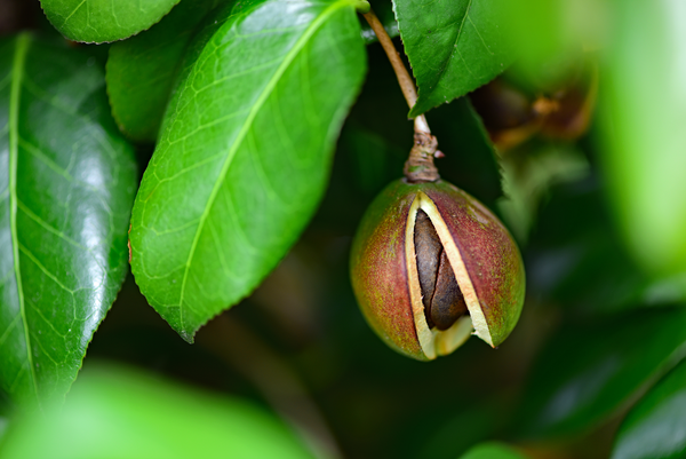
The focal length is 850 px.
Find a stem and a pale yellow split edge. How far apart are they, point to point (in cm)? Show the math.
Stem: pixel (422, 131), depth: about 16.0 cm
Pale yellow split edge: pixel (422, 329), depth: about 15.4 cm
Difference in the image plane: about 3.6 cm
Depth difference = 16.0 - 15.4 = 0.6 cm
Distance = sqrt(difference in the image plane^2 + depth difference^2) = sqrt(3.6^2 + 0.6^2) = 3.6 cm
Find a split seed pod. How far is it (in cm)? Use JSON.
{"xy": [436, 270], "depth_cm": 15.5}
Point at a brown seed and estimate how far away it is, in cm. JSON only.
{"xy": [436, 277], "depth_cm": 15.6}
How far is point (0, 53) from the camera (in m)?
0.186
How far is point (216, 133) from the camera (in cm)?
14.1
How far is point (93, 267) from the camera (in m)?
0.159
